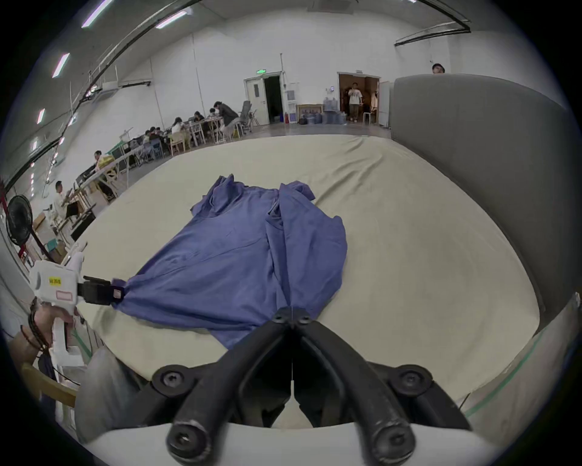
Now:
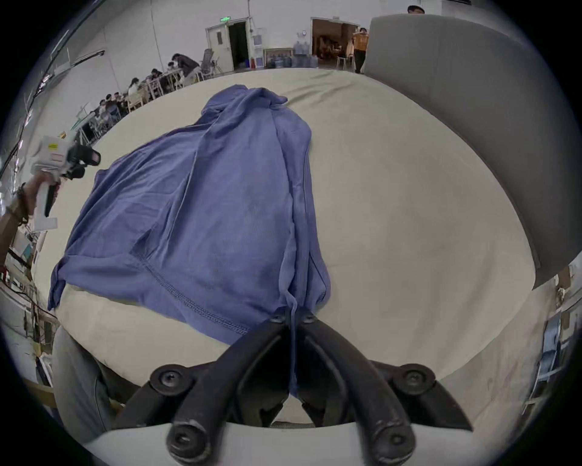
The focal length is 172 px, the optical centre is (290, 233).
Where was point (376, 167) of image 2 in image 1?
[402, 259]
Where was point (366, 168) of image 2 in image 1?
[395, 261]
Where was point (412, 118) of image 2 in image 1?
[434, 194]
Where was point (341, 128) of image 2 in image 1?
[377, 220]
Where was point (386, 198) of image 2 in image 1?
[407, 286]
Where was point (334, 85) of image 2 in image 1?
[368, 162]
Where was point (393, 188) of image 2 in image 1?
[413, 276]
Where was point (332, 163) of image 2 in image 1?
[370, 258]
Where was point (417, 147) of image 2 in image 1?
[436, 231]
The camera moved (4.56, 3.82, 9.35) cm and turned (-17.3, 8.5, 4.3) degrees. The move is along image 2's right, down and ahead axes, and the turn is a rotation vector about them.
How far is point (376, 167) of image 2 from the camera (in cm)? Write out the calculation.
Match in image 1: (402, 259)
Lens distortion: too large to triangulate
Estimated depth ≈ 21.1 cm
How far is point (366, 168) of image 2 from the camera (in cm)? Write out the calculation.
Match in image 1: (395, 261)
Lens distortion: too large to triangulate
Estimated depth ≈ 20.9 cm
